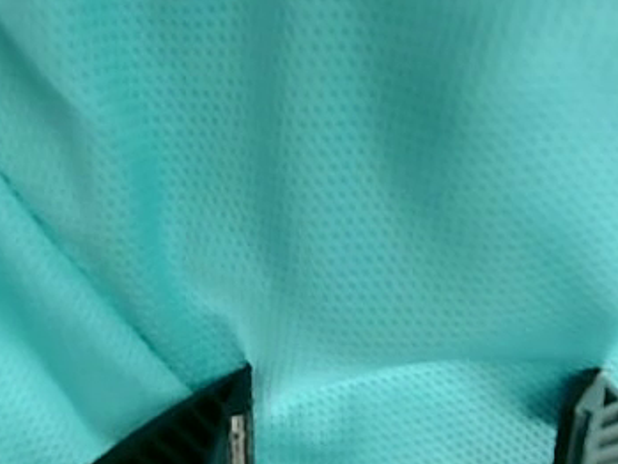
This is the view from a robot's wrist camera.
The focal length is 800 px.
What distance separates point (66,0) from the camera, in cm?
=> 10.2 centimeters
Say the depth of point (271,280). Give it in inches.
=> 4.6 inches
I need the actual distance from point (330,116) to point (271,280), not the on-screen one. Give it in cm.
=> 2.5 centimeters
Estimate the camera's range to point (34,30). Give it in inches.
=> 4.1 inches
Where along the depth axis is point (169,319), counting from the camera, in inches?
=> 4.7 inches
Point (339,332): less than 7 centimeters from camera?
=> No
